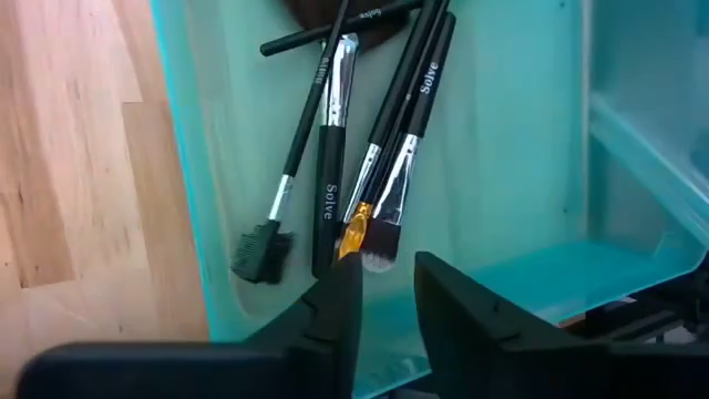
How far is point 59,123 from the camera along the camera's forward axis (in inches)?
5.41

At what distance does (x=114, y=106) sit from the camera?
0.144 m

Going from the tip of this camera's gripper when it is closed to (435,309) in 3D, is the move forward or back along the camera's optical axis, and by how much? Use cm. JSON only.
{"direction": "back", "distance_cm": 2.4}

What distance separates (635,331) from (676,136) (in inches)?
4.42

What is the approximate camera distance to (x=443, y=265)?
0.095m

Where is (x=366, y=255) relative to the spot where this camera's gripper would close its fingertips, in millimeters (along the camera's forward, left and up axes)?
(67, 6, -7)

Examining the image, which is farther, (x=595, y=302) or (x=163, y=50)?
(x=595, y=302)

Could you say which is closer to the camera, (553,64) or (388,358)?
(388,358)

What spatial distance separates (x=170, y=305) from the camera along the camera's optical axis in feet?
0.528

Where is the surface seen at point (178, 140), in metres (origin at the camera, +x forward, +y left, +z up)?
(0.152, 0.076, 0.027)

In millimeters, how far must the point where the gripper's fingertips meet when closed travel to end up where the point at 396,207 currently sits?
73

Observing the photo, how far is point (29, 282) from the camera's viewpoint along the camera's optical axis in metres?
0.140

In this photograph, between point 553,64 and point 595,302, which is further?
point 553,64

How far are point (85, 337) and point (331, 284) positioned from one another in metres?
0.135

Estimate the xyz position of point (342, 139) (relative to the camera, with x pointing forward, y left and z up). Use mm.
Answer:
(163, 7, 29)

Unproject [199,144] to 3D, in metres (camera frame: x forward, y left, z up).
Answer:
(0.154, 0.068, 0.025)

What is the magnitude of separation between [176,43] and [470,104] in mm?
149

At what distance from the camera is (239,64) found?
0.509 feet

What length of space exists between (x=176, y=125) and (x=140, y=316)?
3.35 inches

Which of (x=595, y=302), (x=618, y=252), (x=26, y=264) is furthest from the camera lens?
(x=618, y=252)

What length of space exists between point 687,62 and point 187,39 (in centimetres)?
24.3

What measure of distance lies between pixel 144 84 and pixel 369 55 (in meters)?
0.101

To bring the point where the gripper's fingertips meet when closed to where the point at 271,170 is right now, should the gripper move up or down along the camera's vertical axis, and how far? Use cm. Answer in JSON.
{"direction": "up", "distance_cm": 3.4}

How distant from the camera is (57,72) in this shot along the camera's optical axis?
13.5 centimetres

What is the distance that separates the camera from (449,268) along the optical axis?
0.092m

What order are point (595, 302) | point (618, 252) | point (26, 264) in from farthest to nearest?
point (618, 252) → point (595, 302) → point (26, 264)

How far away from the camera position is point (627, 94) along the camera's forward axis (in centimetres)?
21.0
